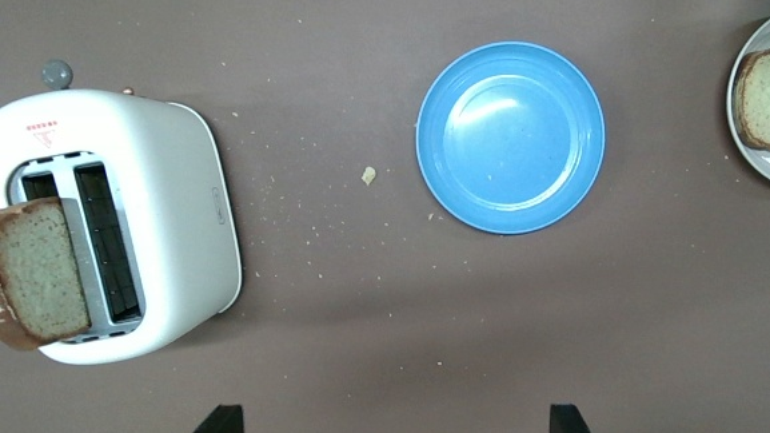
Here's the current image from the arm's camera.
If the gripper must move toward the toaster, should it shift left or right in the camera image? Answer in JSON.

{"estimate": "left"}

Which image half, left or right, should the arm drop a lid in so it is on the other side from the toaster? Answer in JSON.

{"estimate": "right"}

